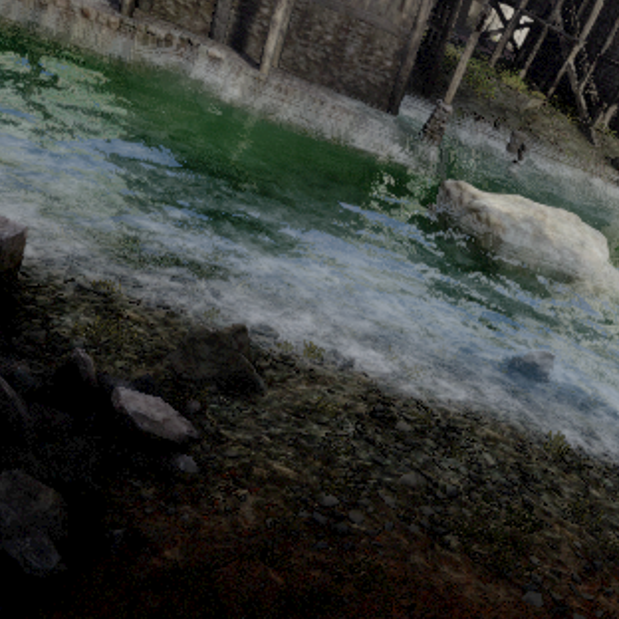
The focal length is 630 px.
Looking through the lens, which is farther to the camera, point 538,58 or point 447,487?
point 538,58

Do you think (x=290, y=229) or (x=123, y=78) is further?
(x=123, y=78)

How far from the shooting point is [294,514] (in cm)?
594

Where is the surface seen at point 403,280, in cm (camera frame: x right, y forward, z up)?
(235, 1560, 68)

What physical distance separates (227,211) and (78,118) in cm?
551

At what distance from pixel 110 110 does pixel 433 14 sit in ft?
67.9

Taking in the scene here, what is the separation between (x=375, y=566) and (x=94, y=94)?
18.7 metres

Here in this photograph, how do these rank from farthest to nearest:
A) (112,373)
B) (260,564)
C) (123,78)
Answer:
1. (123,78)
2. (112,373)
3. (260,564)

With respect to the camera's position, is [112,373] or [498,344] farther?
[498,344]

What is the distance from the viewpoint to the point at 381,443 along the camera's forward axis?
311 inches

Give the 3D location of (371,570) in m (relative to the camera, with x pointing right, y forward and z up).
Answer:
(0.55, 5.41, -2.31)

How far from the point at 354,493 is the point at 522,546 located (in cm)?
194

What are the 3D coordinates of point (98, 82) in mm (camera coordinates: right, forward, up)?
(-6276, 21822, 6848)

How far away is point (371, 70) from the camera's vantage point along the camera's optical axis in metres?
26.2

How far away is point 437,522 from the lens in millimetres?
6377

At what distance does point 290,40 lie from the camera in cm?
2595

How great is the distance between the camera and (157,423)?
21.0ft

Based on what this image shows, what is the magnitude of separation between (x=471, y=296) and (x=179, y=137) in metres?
9.72

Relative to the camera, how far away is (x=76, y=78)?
70.6ft

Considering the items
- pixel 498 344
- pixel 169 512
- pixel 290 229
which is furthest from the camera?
pixel 290 229

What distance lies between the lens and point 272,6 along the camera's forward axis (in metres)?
25.4

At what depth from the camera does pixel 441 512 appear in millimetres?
6659

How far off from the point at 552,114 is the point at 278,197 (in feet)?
72.5
